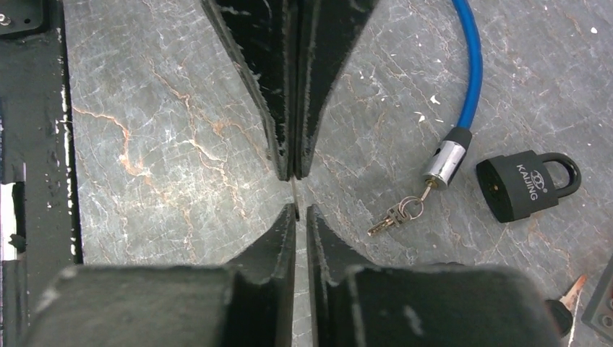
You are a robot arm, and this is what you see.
Operator: Does the small key at pixel (560, 306) miss out on being the more distant of it and the black padlock from the lens?
Robot: Yes
Operator: If a depth map placed the small key at pixel (560, 306) at the distance where the black padlock really is, would the mapped distance for the small key at pixel (560, 306) be too low or too high?
Robot: Too high
Operator: Measuring the black padlock's sideways offset from the gripper along the camera's left-to-right axis, is it positive or negative?
Robot: Positive
